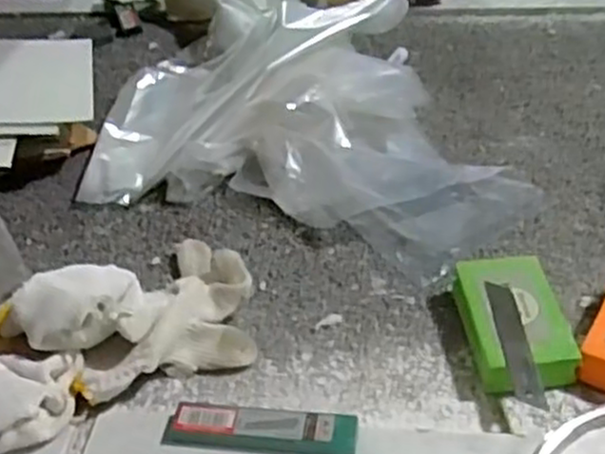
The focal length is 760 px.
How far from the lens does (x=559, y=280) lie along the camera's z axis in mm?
557

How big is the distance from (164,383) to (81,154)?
11.30 inches

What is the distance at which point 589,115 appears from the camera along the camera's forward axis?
0.711m

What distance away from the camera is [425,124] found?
0.719 m

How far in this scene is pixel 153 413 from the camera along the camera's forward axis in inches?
19.52

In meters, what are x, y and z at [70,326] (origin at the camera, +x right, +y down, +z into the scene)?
(-0.146, 0.063, 0.481)

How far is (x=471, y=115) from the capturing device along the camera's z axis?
728 mm

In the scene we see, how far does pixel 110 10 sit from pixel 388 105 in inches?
16.44

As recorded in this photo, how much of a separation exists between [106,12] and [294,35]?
0.340 meters

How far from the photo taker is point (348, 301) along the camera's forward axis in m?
0.558

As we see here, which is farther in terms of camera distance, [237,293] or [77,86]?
[77,86]

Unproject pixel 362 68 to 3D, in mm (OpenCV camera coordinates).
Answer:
(55, -144, 683)

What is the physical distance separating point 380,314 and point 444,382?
0.236 ft

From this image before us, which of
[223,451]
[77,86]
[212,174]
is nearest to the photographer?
[223,451]

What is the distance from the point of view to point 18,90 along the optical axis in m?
0.703

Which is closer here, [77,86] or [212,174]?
[212,174]

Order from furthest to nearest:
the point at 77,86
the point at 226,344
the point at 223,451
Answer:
the point at 77,86 → the point at 226,344 → the point at 223,451

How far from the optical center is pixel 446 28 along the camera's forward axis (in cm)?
85.8

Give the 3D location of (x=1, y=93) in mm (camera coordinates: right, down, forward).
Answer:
(-275, -122, 695)

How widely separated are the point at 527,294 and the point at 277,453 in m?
0.197

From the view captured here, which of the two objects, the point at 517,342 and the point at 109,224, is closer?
the point at 517,342

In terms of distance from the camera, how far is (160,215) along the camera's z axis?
638mm

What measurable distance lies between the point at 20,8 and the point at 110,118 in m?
0.321
